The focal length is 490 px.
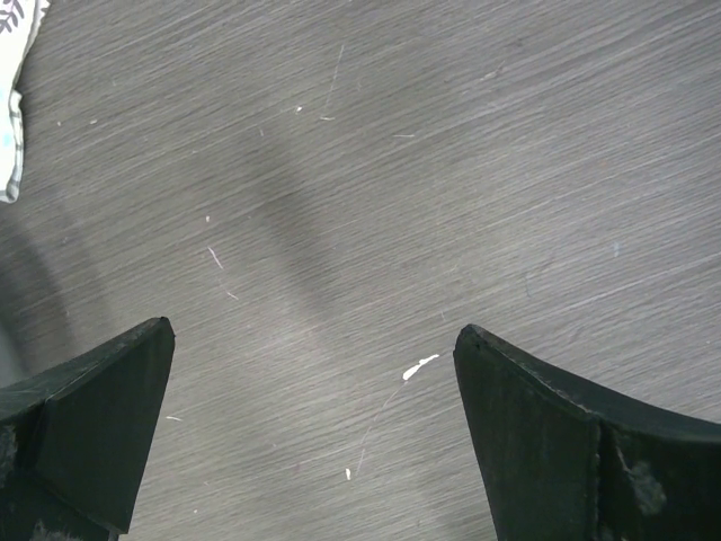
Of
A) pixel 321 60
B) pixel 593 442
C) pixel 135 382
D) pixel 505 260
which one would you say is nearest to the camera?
pixel 593 442

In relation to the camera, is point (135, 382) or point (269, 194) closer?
point (135, 382)

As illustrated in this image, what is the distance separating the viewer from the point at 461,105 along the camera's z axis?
0.979 feet

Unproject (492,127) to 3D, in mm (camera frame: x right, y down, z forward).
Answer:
(79, -86, 302)

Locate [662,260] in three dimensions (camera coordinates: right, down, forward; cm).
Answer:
(18.9, -0.6, 32.0)

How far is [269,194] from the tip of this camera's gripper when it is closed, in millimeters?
171

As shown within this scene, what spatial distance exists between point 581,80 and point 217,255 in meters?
0.244

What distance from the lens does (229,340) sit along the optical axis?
31.3 centimetres

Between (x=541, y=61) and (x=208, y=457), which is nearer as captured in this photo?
(x=541, y=61)

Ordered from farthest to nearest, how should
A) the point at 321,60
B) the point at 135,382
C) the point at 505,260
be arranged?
the point at 505,260 → the point at 321,60 → the point at 135,382

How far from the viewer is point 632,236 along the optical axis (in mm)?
317

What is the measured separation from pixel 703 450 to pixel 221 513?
34.1cm

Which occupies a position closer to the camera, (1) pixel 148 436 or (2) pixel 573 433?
(2) pixel 573 433

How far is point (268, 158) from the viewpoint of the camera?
0.972 feet

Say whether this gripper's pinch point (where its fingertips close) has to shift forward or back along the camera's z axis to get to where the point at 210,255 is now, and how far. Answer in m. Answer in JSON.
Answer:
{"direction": "forward", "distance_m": 0.155}

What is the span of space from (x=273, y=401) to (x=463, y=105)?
0.223 meters

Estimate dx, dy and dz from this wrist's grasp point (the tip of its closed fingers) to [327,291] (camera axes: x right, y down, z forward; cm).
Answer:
(-0.6, -0.7, 16.3)

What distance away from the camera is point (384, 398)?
32.4 centimetres

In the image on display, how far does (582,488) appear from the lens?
8.1cm

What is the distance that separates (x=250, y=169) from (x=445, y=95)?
0.126m

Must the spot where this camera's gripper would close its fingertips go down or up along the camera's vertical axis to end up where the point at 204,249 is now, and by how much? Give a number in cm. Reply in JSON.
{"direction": "up", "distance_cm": 3.3}

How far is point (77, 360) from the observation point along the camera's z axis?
10.5 centimetres

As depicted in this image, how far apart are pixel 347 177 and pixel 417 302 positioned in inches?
3.56

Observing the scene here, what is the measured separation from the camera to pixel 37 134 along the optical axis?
28.5 cm

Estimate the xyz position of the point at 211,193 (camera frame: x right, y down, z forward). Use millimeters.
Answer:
(-93, -48, 297)

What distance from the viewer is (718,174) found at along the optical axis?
31.4 centimetres

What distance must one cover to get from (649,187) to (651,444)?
0.962ft
